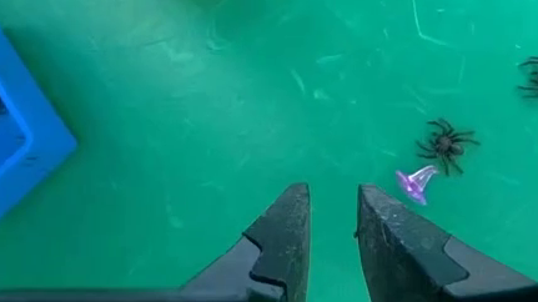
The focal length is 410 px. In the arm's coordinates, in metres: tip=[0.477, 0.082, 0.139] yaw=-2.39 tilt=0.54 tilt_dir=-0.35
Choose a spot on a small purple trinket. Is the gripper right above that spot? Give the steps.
Small purple trinket: at (412, 182)
Going straight down, the gripper lands at: (382, 195)
Gap right in the image ≈ 0.018 m
Gap up in the image ≈ 0.008 m
Image right, in the arm's axes = (cos(yaw), sin(yaw)) = (cos(-2.39), sin(-2.39)) = (-0.731, -0.683)
Image up, in the arm's axes = (-sin(yaw), cos(yaw)) = (0.683, -0.731)
Move = gap right · image right + gap up · image up = 0.018 · (-0.731, -0.683) + 0.008 · (0.683, -0.731) = (-0.008, -0.018) m
New position = tip + move = (0.477, 0.082) + (-0.008, -0.018) = (0.469, 0.064) m
Distance to move = √((-0.008)² + (-0.018)²) = 0.01970 m
Lined up (within 0.02 m)? 0.01970 < 0.02, so yes
